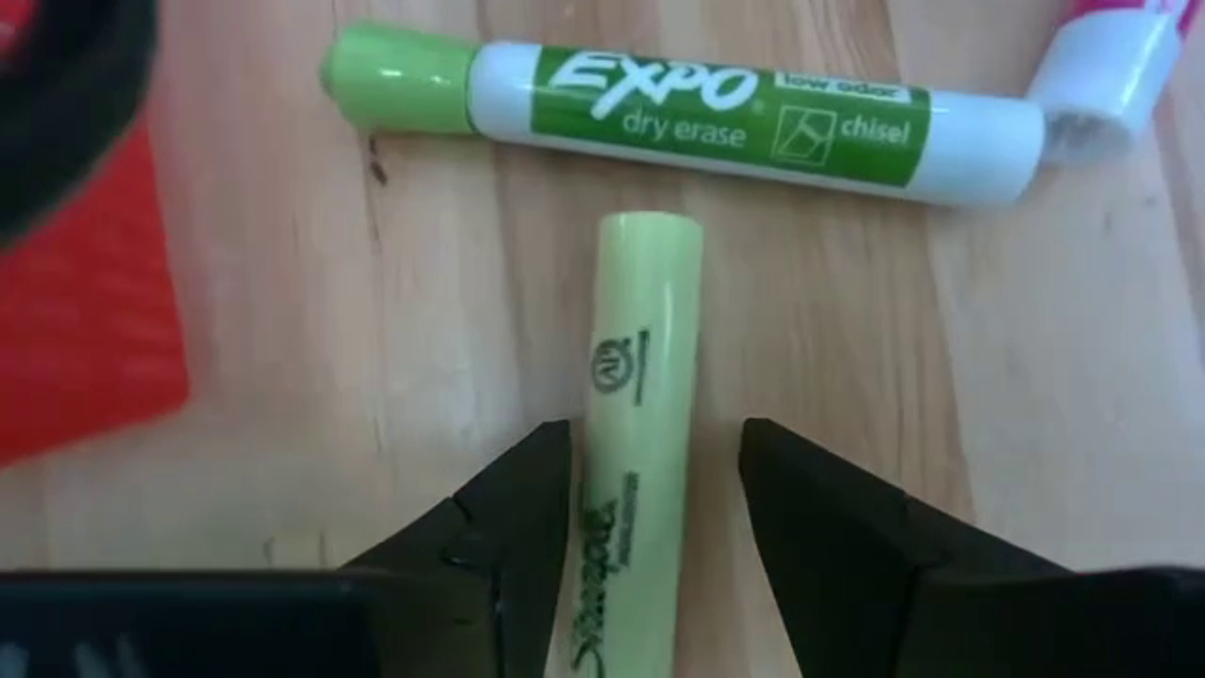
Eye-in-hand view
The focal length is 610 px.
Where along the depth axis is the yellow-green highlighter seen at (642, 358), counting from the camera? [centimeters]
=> 9.6 centimeters
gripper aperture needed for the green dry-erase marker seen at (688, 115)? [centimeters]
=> 1.6 centimeters
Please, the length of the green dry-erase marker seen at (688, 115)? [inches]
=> 4.8 inches
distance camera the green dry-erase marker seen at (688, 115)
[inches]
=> 3.9 inches
